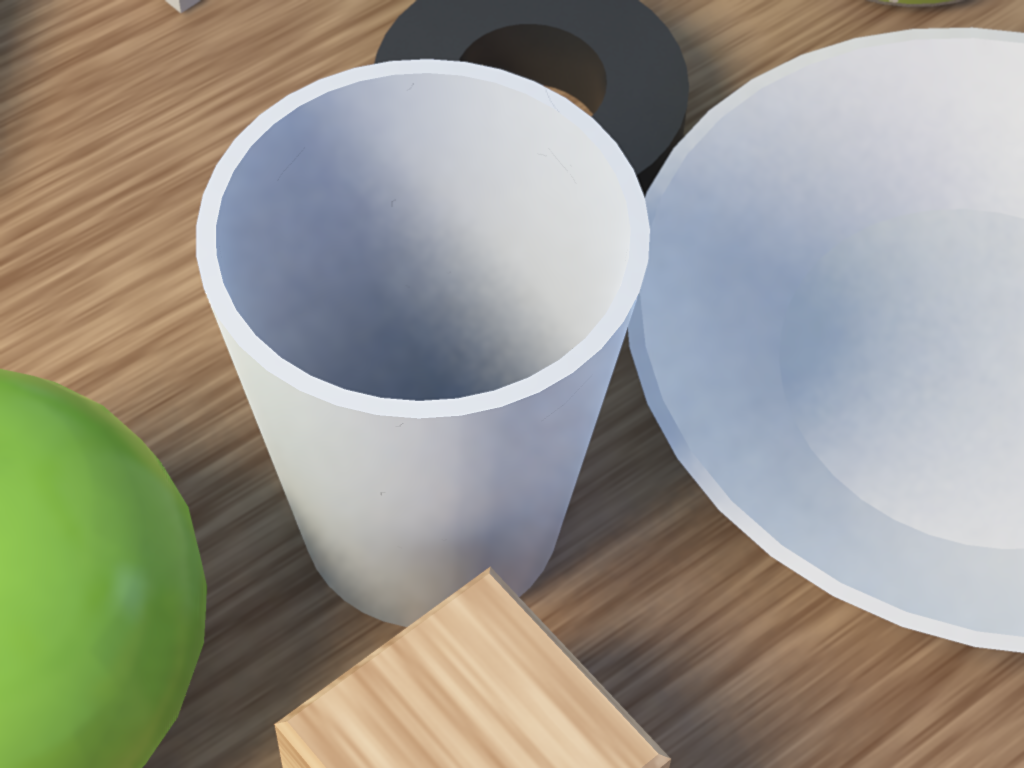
What's the camera's distance to the cup at x=424, y=297 (m)? Round it. -> ~0.37 m
What's the camera's distance to point x=188, y=488 (m)? Round it. -> ~0.39 m
What's the camera's distance to point x=468, y=730 (m)? Round it. -> ~0.31 m
What's the camera's distance to point x=952, y=339 (m)? Round it. -> ~0.41 m
What's the camera's distance to point x=960, y=51 (m)? Round it. -> ~0.42 m
What's the camera's distance to point x=146, y=690 (m)? Round it. -> ~0.31 m
